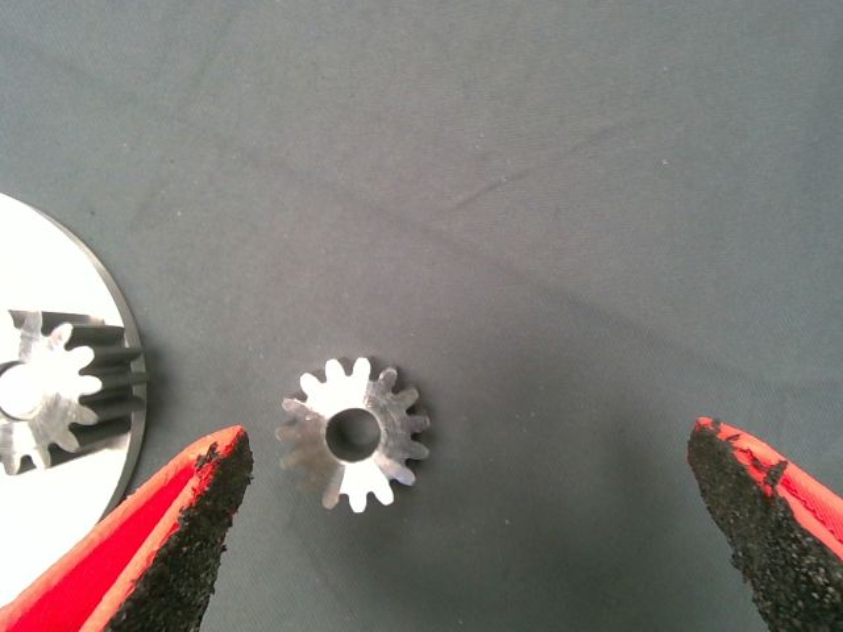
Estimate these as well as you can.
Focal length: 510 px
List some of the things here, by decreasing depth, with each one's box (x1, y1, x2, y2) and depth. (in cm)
- white round plate: [0, 194, 145, 606]; 15.1 cm
- silver metal gear: [277, 358, 429, 514]; 14.5 cm
- silver metal gear: [0, 309, 145, 474]; 12.5 cm

